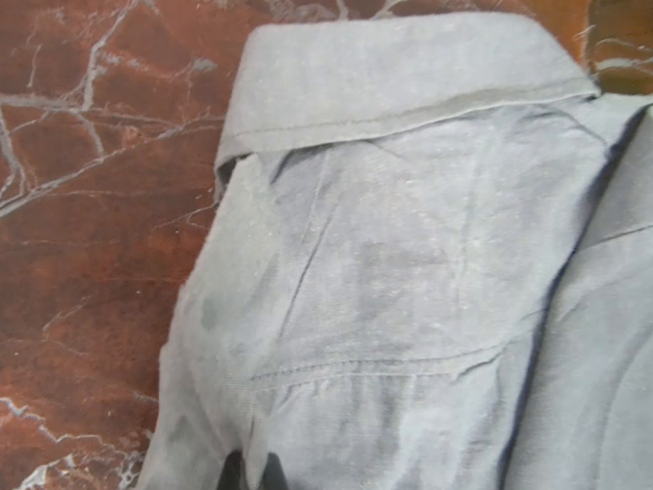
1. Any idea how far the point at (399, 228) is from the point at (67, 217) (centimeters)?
About 12.6 cm.
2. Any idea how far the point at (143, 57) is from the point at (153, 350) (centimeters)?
About 10.6 cm.
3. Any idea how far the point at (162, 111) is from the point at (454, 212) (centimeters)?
About 12.1 cm.
